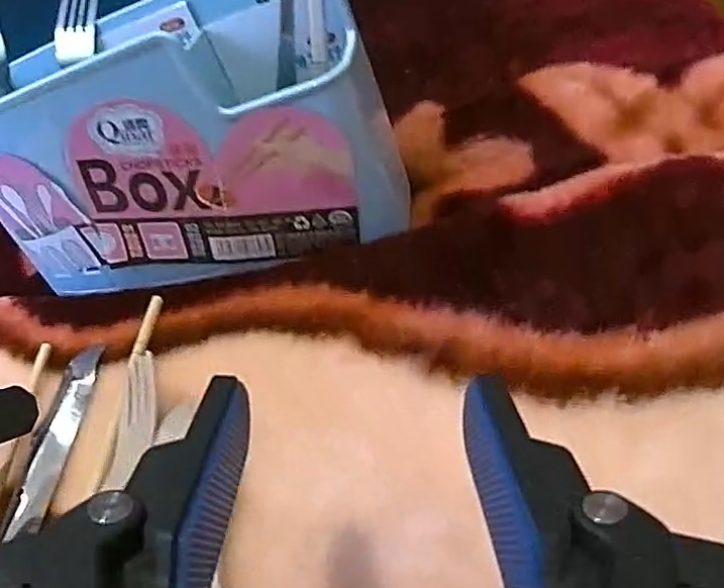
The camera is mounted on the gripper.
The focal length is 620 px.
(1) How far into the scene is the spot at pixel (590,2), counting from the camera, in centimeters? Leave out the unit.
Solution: 32.1
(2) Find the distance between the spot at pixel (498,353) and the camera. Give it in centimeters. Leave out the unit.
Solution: 18.0
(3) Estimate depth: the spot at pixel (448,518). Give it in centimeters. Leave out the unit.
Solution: 15.0
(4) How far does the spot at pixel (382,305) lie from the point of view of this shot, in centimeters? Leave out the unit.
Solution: 21.0
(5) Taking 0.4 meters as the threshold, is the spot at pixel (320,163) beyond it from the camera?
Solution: No.
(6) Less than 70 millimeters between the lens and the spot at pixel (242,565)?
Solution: No.
